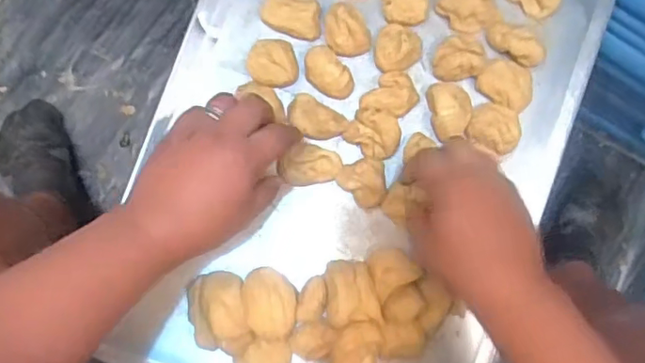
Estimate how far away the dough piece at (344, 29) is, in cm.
45.8
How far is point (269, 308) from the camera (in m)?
0.426
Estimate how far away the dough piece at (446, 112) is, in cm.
46.3
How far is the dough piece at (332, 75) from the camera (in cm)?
45.6
